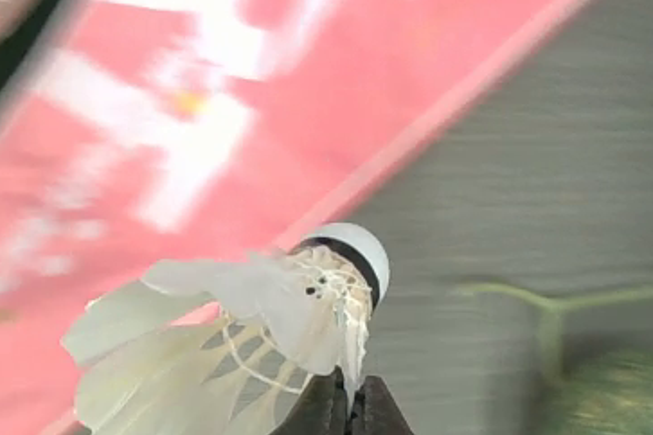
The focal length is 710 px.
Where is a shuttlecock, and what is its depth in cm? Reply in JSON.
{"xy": [171, 414], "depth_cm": 16.0}
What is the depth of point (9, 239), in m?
0.366
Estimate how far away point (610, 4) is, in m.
0.434
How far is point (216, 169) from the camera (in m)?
0.382
